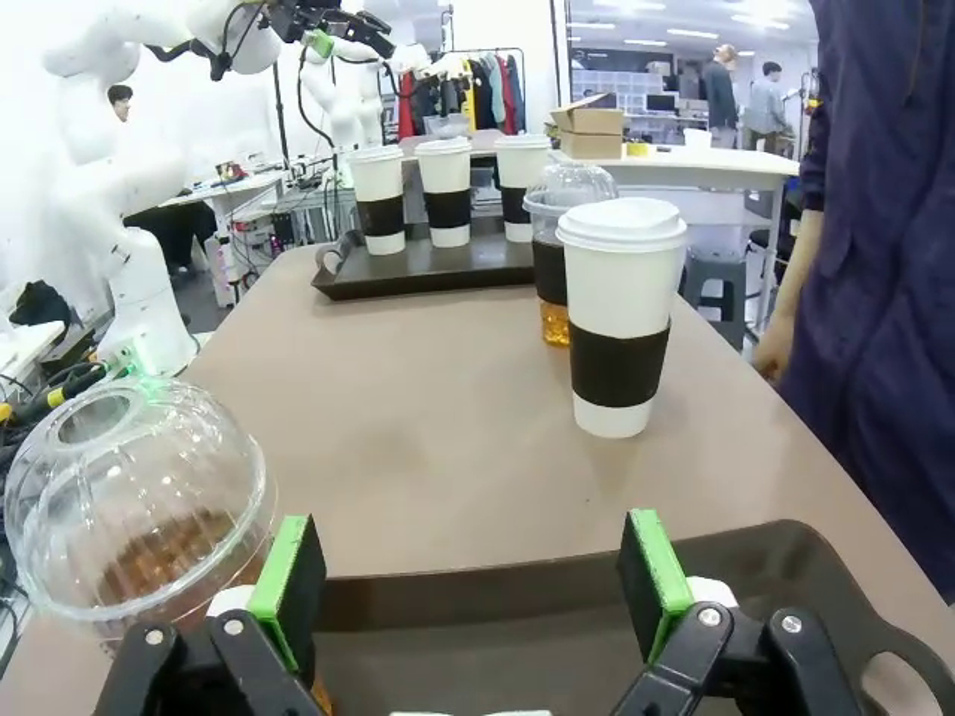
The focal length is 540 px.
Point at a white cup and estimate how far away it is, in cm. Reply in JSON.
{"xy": [624, 245], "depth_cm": 31.8}
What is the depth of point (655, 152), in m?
1.928
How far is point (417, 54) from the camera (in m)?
2.223
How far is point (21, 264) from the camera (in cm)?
223.3
